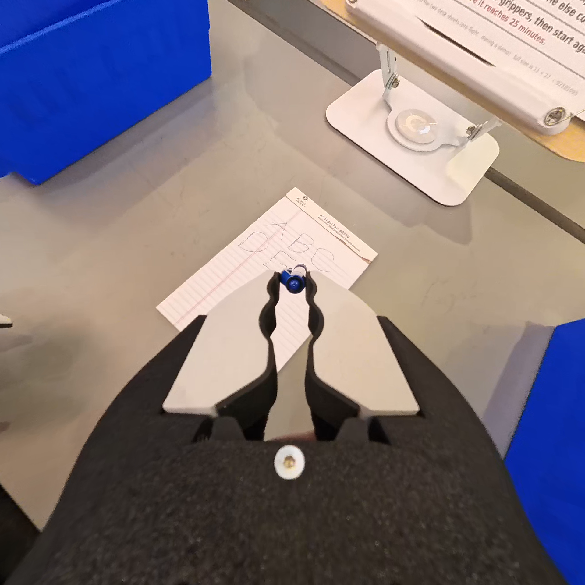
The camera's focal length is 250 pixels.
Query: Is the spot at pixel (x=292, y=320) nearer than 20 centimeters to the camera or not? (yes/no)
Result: no
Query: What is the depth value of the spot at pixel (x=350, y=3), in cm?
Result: 20.9 centimeters
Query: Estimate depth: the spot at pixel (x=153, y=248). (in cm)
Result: 25.6 centimeters
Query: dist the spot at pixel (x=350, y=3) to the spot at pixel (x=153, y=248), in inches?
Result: 11.1 inches
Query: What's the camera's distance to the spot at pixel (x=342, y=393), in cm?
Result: 6.7 centimeters
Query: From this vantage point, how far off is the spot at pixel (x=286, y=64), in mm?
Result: 371 millimeters
